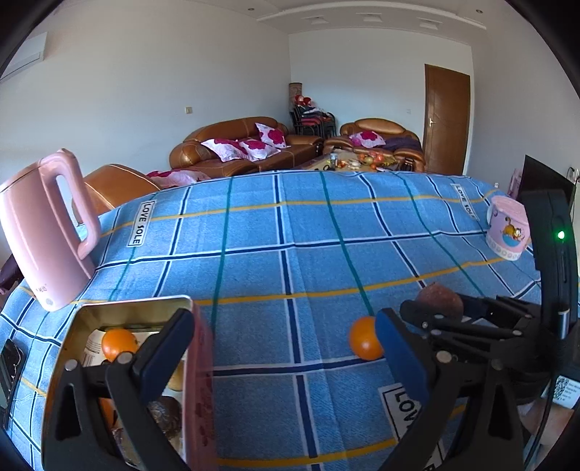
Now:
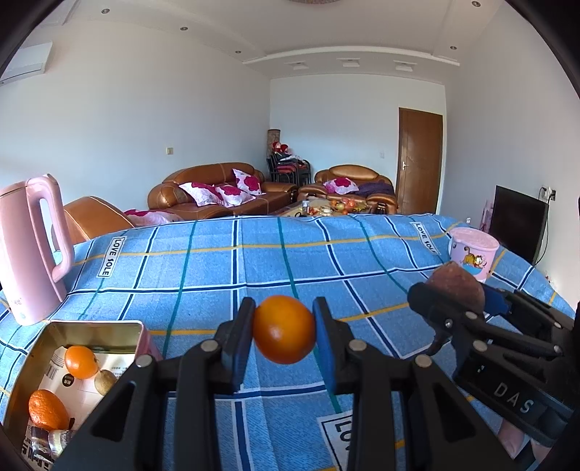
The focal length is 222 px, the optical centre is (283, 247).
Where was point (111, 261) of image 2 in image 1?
[141, 228]
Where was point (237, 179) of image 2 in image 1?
[261, 133]
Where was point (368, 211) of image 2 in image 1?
[396, 165]
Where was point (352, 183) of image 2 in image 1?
[378, 137]
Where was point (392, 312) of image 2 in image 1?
[440, 276]
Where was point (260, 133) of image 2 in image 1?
[281, 88]
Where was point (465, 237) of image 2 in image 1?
[506, 207]
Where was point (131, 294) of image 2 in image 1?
[168, 262]
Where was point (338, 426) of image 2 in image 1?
[397, 396]
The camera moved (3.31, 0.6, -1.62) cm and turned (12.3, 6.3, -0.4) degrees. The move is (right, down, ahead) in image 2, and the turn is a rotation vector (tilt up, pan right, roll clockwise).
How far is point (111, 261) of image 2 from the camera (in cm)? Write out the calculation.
Match in image 1: (141, 228)
Lens distortion: too large to triangulate
Estimated depth ≈ 30.3 cm
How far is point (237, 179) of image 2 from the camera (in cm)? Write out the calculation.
Match in image 1: (261, 133)
Lens distortion: too large to triangulate
Estimated depth ≈ 295.2 cm
